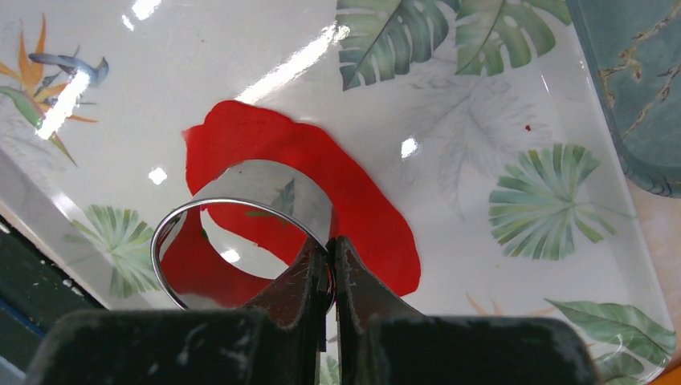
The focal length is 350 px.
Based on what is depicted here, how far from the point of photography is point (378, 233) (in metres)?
0.205

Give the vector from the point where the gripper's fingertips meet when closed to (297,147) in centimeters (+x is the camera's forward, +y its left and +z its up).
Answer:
(3.9, 1.9, 4.6)

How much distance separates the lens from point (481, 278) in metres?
0.217

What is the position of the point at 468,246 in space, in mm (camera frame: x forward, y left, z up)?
(208, -77, -31)

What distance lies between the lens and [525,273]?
212 millimetres

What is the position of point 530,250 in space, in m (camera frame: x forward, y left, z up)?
(0.206, -0.113, -0.033)

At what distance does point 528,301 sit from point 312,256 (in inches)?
6.84

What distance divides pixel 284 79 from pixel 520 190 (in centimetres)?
14.1

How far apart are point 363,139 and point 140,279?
7.32 inches

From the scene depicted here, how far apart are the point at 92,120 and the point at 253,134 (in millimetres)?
94

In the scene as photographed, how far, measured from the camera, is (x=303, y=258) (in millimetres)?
112

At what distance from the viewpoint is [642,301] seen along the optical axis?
0.702 feet

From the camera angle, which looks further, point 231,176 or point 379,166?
point 379,166

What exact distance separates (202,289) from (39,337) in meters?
0.237

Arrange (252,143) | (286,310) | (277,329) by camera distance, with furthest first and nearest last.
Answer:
(252,143), (286,310), (277,329)

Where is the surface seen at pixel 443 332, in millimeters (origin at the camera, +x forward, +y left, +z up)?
(33, -10, -13)

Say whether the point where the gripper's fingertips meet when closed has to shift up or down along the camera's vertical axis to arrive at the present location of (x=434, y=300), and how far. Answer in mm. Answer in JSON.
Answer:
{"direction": "down", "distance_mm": 49}

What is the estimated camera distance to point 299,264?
0.349 ft

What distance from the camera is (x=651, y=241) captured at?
0.197 metres

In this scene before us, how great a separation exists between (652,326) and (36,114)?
397 mm

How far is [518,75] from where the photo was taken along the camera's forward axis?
168mm

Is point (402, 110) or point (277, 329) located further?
point (402, 110)

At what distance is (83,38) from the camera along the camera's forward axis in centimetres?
17.6

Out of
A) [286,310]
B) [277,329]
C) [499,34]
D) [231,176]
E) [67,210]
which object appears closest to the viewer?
[277,329]

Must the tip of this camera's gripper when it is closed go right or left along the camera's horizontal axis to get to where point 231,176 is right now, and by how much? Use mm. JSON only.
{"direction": "left", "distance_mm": 40}

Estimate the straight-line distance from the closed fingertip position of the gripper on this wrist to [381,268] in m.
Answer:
0.077

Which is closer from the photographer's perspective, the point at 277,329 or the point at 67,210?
the point at 277,329
